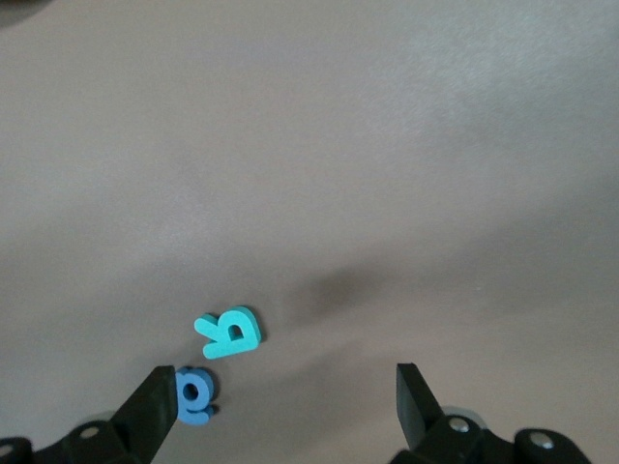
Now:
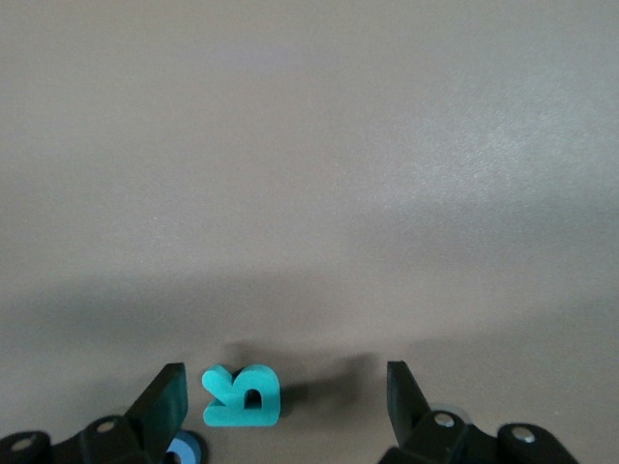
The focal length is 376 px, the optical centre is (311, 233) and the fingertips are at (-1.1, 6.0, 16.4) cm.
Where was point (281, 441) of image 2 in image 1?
[267, 357]
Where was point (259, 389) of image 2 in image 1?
[238, 324]
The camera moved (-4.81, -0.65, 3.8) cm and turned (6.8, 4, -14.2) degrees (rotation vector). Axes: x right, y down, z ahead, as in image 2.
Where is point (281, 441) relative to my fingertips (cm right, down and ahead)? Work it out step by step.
Same point in image 1: (267, 357)
Lens distortion: small
With the camera's turn undone = (267, 357) rotated by (-6.8, -4, 14.2) degrees = (201, 391)
Parallax in x = 201 - 281 = -80 px
Pixels from centre = 201 - 311 = -110 px
Depth = (focal length · move right - pixels from centre · move ahead) / parallax = (376 · (-4.81) - (-110) · 3.8) / (-80) = (-1808.56 - (-418)) / (-80) = -1390.56 / (-80) = 17.4 cm
Right of the camera = (x - centre x) · depth / focal length = (281 - 311) · 17.4 / 376 = -1.4 cm
Down from the camera = (y - centre y) · depth / focal length = (441 - 233) · 17.4 / 376 = 9.6 cm
Offset = (right, down, depth) - fingertips = (-1.4, 9.6, 17.4) - (-1.1, 6.0, 16.4) = (-0.3, 3.6, 1.0) cm
Between the fingers? no
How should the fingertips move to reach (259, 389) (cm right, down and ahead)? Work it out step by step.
Same point in image 1: (238, 324)
Lens distortion: small
With the camera's turn undone = (238, 324) rotated by (-6.8, -4, 14.2) degrees = (181, 349)
Parallax in x = 181 - 259 = -78 px
Pixels from centre = 181 - 311 = -130 px
Depth = (focal length · move right - pixels from centre · move ahead) / parallax = (376 · (-4.81) - (-130) · 3.8) / (-78) = (-1808.56 - (-494)) / (-78) = -1314.56 / (-78) = 16.9 cm
Right of the camera = (x - centre x) · depth / focal length = (259 - 311) · 16.9 / 376 = -2.3 cm
Down from the camera = (y - centre y) · depth / focal length = (389 - 233) · 16.9 / 376 = 7.0 cm
Offset = (right, down, depth) - fingertips = (-2.3, 7.0, 16.9) - (-1.1, 6.0, 16.4) = (-1.2, 1.0, 0.5) cm
Between the fingers? maybe
